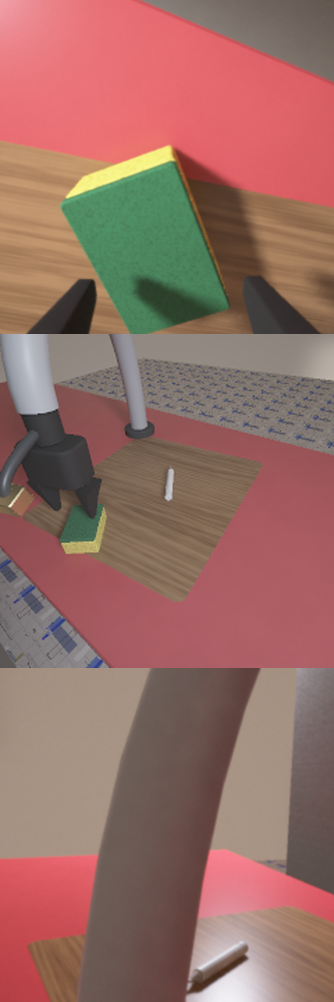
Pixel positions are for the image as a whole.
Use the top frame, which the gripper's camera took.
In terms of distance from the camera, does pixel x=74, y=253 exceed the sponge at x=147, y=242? yes
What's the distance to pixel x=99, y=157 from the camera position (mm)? roughly 142 millimeters
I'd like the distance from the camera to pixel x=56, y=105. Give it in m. roughly 0.132 meters
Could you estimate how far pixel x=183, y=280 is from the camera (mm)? roughly 127 millimeters
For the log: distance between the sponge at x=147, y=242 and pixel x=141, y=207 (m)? roughly 0.018 meters
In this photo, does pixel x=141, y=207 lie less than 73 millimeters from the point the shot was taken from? no
